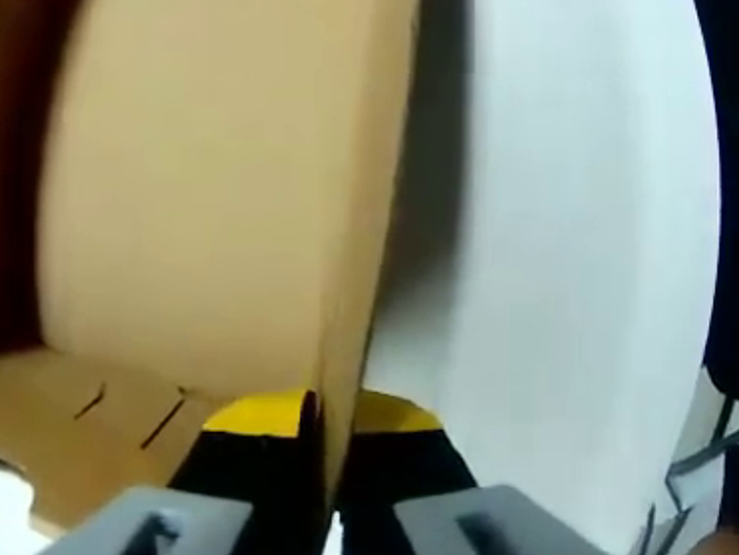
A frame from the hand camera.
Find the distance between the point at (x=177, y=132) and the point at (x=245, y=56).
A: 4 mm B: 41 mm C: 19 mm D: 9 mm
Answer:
B
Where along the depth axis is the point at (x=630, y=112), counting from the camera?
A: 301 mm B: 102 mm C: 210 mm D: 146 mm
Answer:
D
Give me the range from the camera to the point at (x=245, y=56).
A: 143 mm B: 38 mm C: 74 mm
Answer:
A
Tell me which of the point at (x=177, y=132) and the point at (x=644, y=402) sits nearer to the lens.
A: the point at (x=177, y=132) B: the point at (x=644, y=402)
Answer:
A
